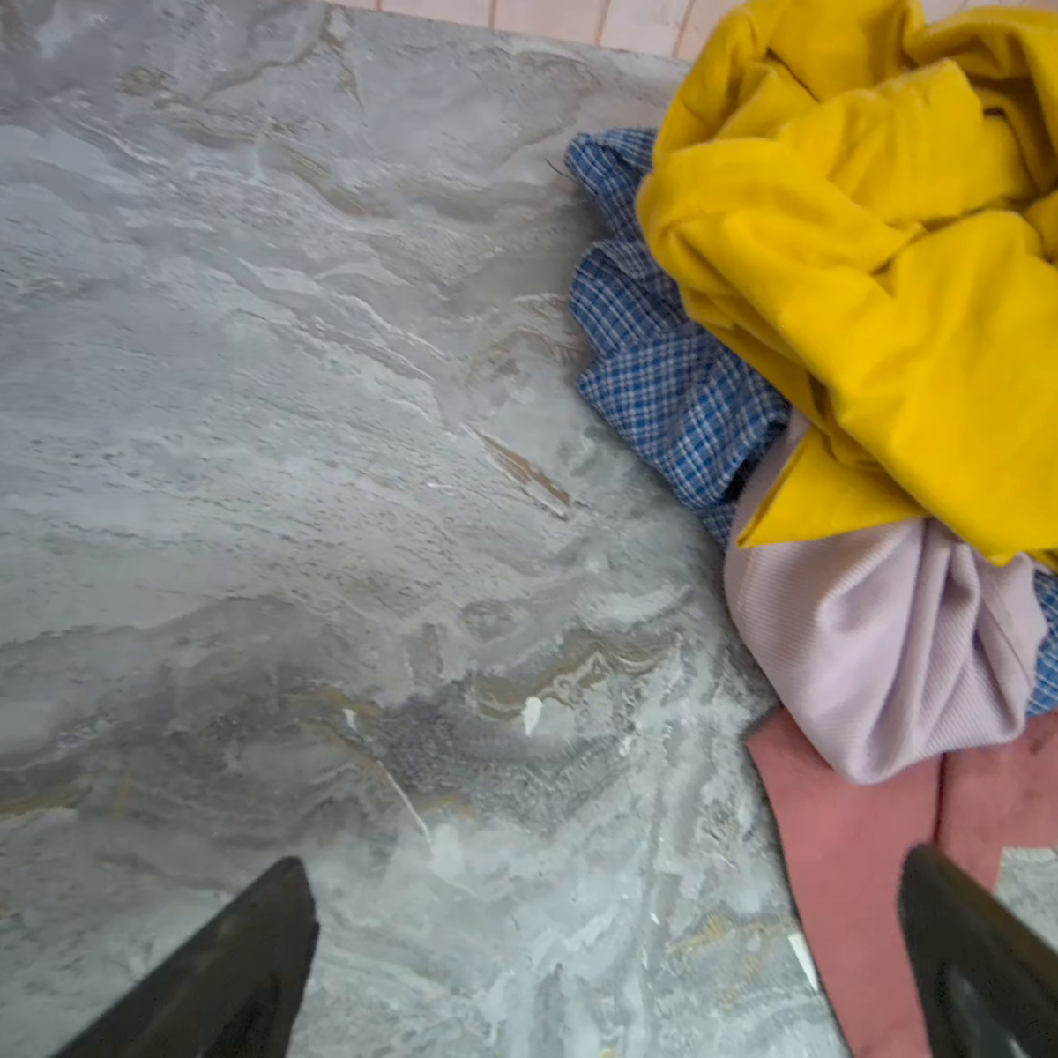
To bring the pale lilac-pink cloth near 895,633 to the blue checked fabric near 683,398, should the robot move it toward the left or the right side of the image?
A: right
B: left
B
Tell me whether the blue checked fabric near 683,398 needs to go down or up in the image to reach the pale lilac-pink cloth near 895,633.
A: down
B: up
A
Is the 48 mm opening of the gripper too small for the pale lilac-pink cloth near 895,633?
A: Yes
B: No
A
